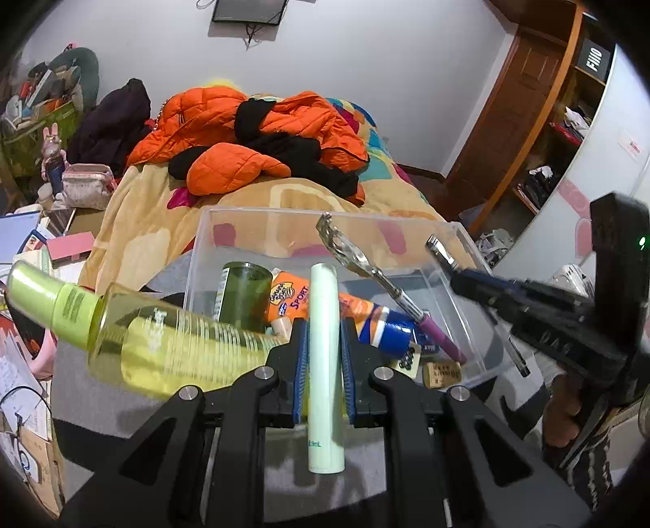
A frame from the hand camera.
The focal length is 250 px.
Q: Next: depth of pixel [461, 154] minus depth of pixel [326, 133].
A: 1.36 m
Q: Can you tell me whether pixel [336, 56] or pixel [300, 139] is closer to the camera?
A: Pixel [300, 139]
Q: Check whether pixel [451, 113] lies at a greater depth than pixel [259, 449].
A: Yes
